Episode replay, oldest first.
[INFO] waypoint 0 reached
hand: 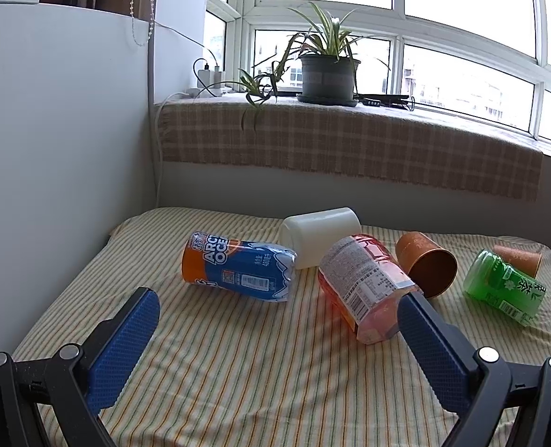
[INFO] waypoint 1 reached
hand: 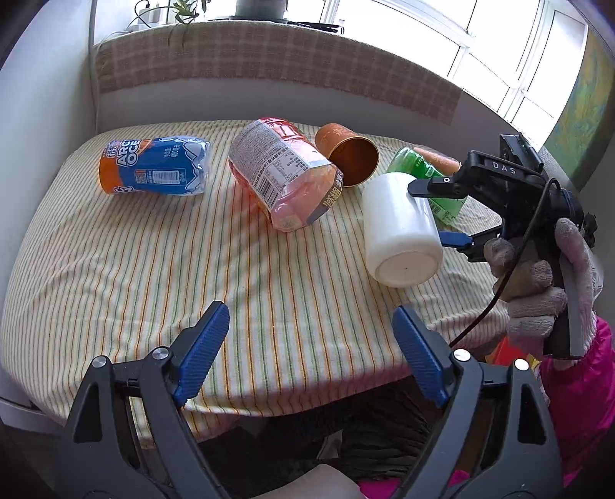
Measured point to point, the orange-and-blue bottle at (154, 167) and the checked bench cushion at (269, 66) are 35.8 cm apart.
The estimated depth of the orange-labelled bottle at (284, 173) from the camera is 18.1 cm.
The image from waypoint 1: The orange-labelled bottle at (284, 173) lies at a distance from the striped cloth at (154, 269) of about 14.1 cm.
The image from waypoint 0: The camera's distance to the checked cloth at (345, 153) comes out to 55.4 cm.
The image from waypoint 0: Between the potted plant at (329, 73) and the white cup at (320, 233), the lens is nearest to the white cup.
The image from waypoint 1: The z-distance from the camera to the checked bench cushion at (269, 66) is 38.3 cm.
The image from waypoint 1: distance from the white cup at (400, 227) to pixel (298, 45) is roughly 43.9 cm
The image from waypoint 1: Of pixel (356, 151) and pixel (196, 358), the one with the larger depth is pixel (356, 151).
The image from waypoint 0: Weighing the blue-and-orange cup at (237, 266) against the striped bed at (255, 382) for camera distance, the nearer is the striped bed.
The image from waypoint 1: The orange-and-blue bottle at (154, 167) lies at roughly 18.8 cm from the camera.
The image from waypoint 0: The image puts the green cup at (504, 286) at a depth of 27.5 cm.
